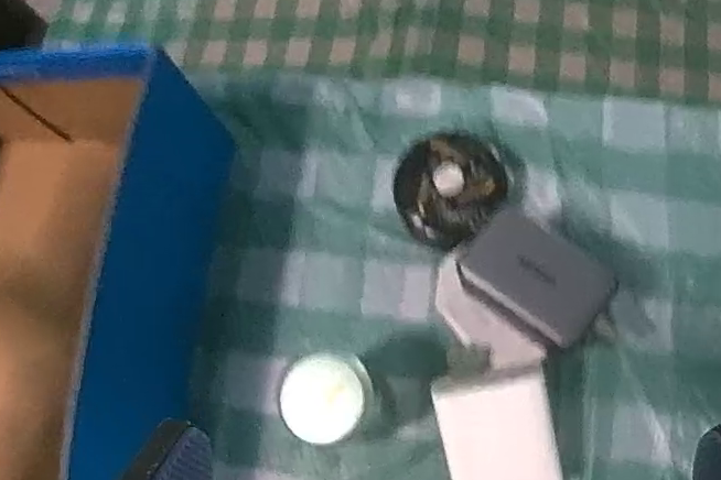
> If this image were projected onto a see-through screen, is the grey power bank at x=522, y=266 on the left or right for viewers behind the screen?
Left.
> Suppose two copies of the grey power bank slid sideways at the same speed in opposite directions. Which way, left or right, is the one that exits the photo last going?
Left.
